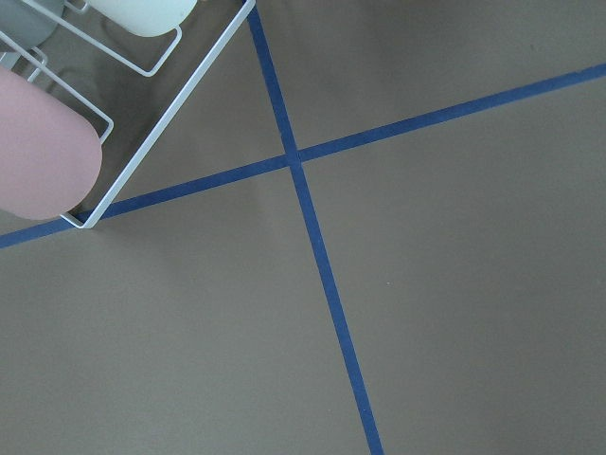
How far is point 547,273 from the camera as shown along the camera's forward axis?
0.345 meters

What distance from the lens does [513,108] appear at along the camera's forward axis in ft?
1.131

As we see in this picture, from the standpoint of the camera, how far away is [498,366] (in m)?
0.345

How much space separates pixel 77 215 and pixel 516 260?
0.348 meters

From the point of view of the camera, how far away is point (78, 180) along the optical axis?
277mm

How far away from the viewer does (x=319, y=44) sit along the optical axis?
13.64 inches

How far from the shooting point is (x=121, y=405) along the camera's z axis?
0.349 m

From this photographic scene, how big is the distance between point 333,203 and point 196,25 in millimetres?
177

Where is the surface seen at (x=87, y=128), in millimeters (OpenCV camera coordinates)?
(-139, -66, 284)

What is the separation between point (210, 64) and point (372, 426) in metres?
0.312

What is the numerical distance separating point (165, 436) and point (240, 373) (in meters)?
0.078

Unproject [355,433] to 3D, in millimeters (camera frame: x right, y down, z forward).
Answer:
(41, 160, 347)

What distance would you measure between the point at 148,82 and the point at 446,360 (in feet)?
1.052

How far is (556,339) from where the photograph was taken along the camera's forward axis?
1.131ft

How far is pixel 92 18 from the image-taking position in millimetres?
347

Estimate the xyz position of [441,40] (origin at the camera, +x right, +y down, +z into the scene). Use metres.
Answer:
(0.108, -0.149, 0.345)

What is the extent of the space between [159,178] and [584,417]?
1.261 feet

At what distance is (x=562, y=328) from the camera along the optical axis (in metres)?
0.345
